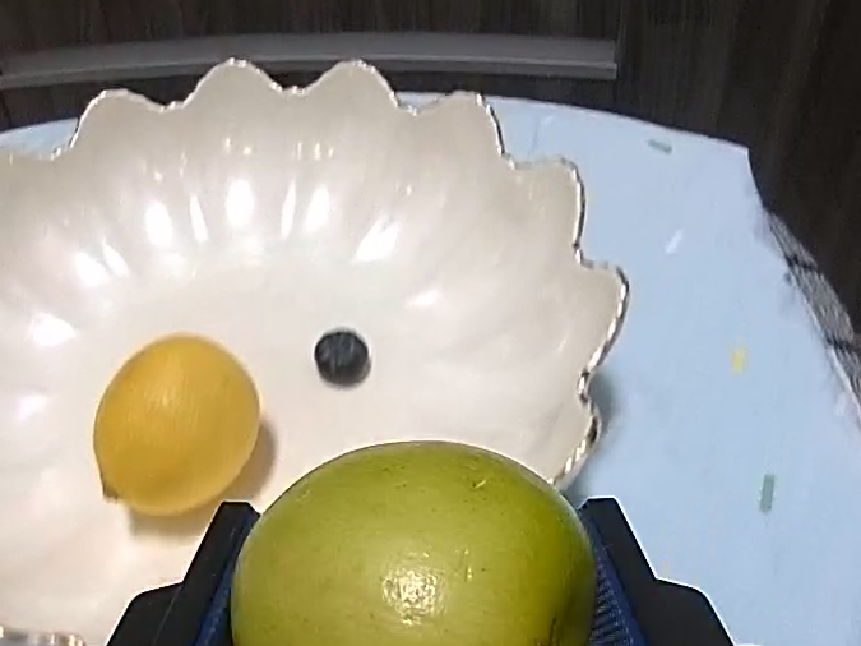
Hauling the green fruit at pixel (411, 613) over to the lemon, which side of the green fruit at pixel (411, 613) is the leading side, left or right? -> left
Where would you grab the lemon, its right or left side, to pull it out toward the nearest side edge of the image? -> left
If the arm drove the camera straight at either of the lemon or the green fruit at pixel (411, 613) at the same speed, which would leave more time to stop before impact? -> the lemon
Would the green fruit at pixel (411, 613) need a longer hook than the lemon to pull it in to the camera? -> no
